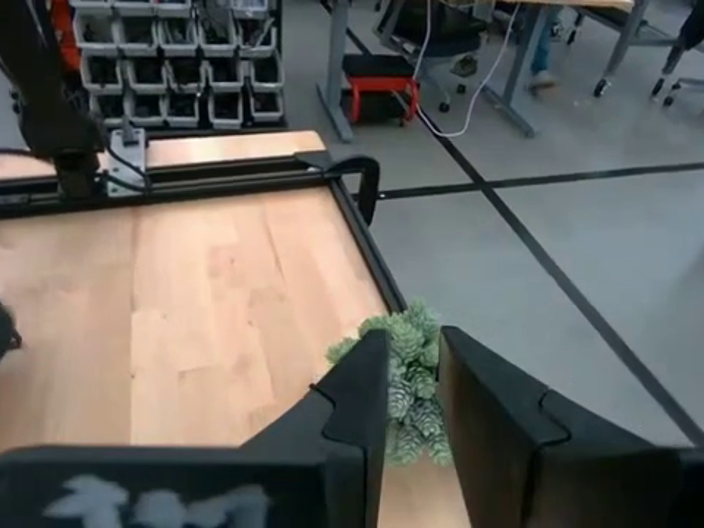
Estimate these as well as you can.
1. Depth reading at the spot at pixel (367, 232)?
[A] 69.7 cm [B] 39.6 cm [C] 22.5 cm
A
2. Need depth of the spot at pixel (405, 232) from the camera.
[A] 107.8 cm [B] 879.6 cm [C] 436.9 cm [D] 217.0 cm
D
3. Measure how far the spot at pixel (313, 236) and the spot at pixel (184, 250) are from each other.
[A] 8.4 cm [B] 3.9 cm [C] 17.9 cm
C
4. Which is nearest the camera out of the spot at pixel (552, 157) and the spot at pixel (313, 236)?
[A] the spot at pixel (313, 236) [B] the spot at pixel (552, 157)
A
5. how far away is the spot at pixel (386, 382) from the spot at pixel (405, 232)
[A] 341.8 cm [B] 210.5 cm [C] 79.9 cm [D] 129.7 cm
B
